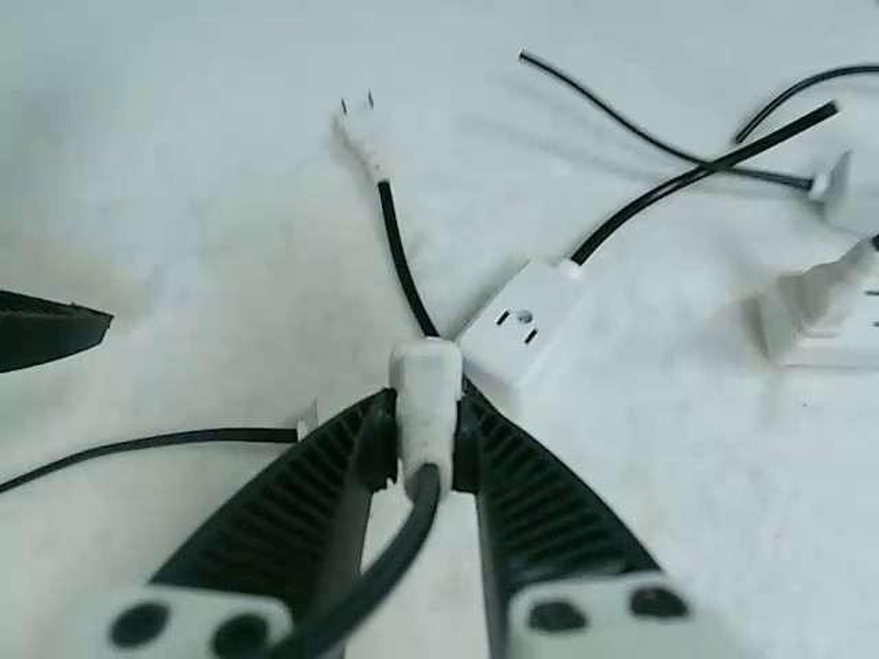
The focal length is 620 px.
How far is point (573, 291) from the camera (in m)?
0.240
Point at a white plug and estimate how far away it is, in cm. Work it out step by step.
Position in the image: (423, 386)
Opposite edges: (396, 417), (456, 417)
Span in the image = 456 - 396 = 60 px
True span: about 1.2 cm
Distance from the camera = focal length * true span / span in the image = 620 * 1.2 / 60 = 12.4 cm
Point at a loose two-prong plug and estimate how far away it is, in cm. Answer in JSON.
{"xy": [360, 126], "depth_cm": 30.5}
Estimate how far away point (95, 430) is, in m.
0.249
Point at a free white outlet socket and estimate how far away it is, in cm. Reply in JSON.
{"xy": [529, 326], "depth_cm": 23.0}
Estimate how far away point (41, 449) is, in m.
0.248
